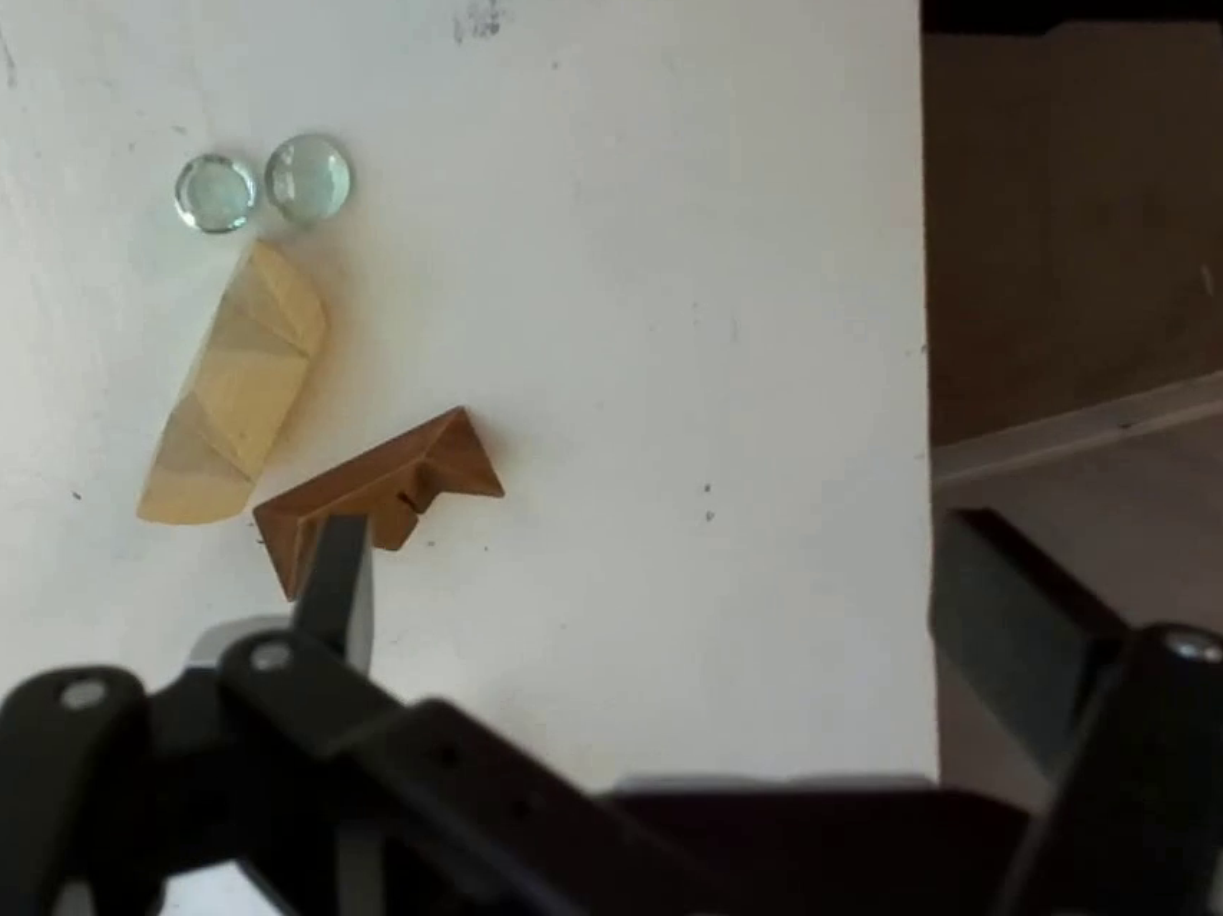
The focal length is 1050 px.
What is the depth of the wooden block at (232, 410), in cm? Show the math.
True size ≈ 6.8 cm
Edges: (183, 523), (295, 269)
Size in the image = √((295 - 183)² + (523 - 269)²) = 278 px
Depth = focal length × true size / size in the image = 1050 × 6.8 / 278 = 25.7 cm
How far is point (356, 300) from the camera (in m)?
0.270
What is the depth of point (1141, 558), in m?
1.406
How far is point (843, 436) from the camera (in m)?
0.306
